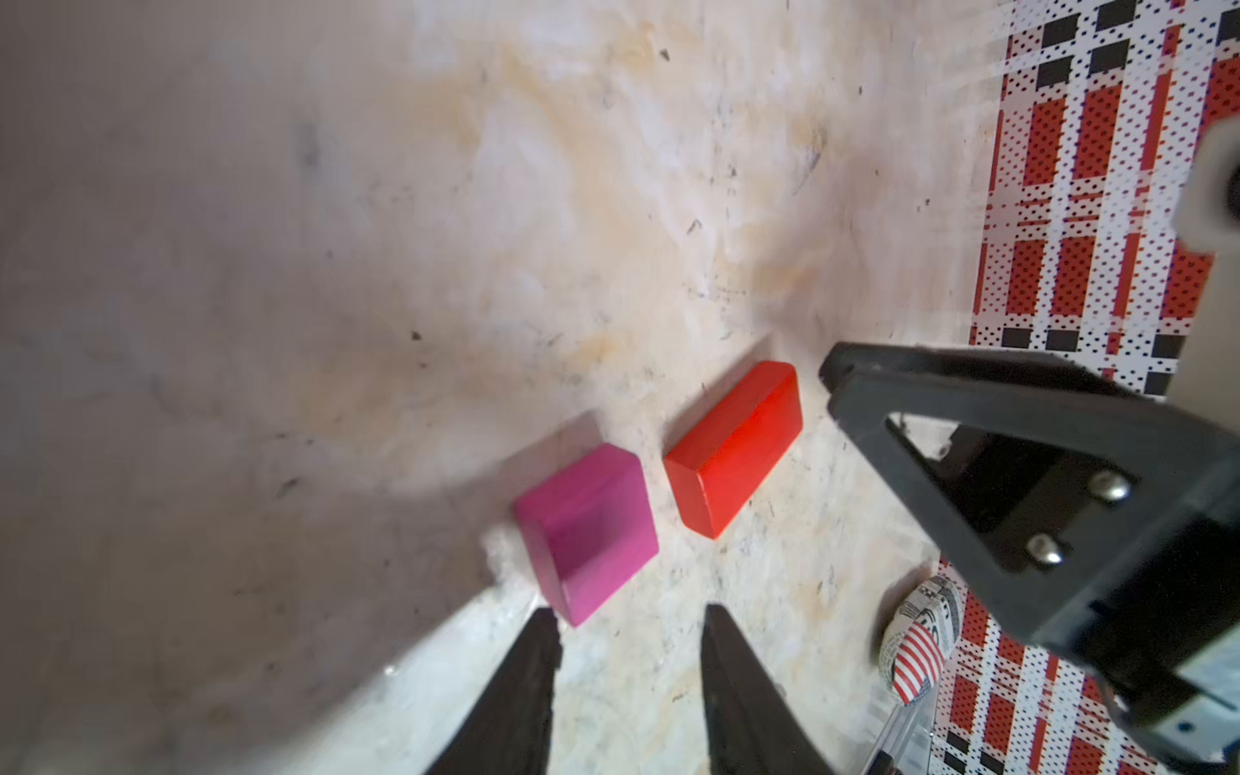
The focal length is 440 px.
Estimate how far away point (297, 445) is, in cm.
7.4
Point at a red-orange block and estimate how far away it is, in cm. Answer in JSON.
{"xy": [735, 445], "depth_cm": 14.1}
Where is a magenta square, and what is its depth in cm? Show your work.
Position in the image: (586, 529)
Edge pixels: (557, 473), (625, 582)
Size in the image = √((625 − 557)² + (582 − 473)²) = 128 px
Real size ≈ 3.3 cm
Depth = focal length × real size ÷ size in the image = 440 × 3.3 ÷ 128 = 11.3 cm
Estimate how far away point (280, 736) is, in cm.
7.9
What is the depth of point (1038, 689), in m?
0.475
